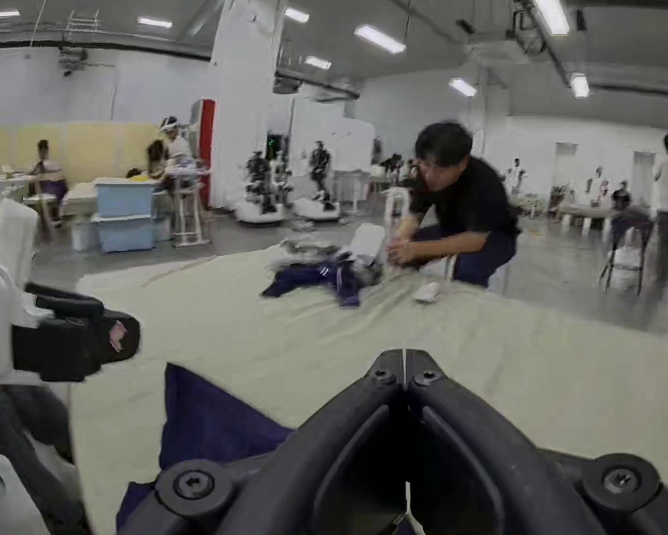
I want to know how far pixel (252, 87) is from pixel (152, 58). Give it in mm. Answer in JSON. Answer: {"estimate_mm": 5042}
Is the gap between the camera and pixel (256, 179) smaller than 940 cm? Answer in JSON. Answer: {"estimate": true}
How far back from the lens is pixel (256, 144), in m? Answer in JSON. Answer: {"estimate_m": 4.475}
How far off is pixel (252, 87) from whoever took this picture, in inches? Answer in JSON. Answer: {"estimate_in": 165.2}
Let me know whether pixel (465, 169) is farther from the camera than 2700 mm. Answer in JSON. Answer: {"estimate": false}
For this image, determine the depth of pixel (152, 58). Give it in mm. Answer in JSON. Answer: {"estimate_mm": 6260}
